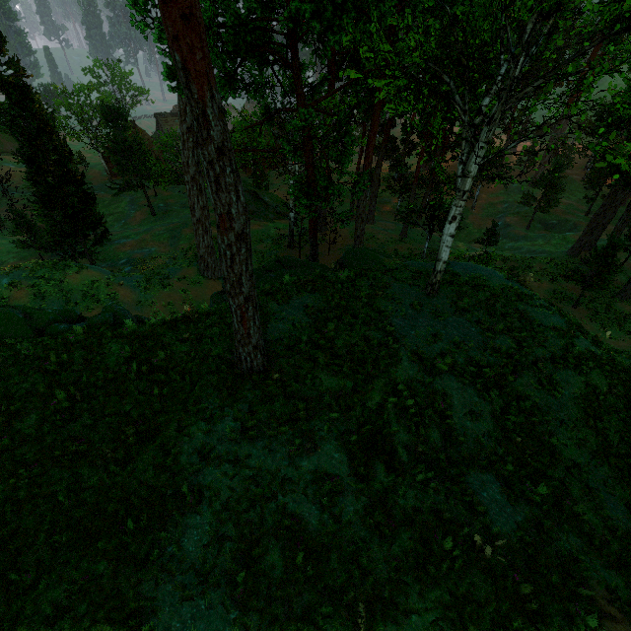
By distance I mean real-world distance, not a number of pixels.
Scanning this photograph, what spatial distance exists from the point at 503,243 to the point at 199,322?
41347 millimetres

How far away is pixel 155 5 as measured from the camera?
35.1ft

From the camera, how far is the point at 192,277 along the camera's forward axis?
2789cm

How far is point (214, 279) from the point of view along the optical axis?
1120 inches

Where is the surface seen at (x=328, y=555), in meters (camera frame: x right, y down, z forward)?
(0.27, 4.93, 6.48)

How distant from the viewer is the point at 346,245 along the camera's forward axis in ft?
118

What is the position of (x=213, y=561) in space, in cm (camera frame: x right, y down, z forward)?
(-205, 494, 634)

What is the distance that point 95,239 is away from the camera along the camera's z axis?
29844 millimetres

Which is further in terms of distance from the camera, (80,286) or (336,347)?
(80,286)

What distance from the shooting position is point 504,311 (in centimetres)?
1310

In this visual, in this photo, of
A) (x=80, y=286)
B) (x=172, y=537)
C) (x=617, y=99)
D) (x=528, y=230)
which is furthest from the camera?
(x=528, y=230)

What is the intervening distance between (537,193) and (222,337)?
192 feet

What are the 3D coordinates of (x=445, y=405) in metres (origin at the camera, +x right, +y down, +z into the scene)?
(3.92, 2.73, 9.55)

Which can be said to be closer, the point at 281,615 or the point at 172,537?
the point at 281,615

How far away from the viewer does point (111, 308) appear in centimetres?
1323

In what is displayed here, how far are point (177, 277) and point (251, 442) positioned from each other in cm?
2267

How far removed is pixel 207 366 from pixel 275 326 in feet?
9.16

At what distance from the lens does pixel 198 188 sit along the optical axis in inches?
944

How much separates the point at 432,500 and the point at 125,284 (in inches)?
992

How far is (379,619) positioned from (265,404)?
16.8 ft

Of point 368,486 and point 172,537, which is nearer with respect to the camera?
point 172,537

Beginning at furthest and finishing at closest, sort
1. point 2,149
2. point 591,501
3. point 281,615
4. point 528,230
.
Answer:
point 2,149 > point 528,230 > point 591,501 > point 281,615

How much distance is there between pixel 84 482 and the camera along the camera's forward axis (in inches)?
289
